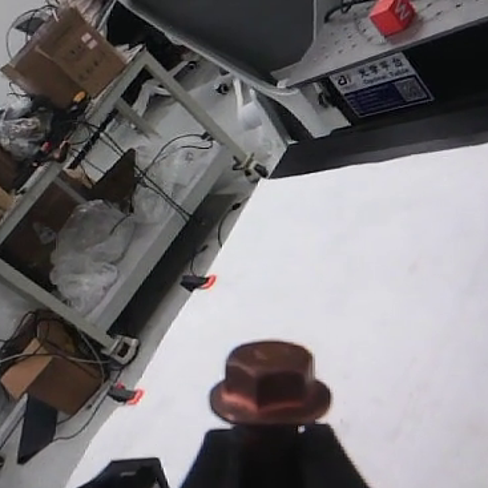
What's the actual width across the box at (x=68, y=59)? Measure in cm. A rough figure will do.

25 centimetres

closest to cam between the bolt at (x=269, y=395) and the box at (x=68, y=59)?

The bolt

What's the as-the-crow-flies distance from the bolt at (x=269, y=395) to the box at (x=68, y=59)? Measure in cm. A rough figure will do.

188 centimetres

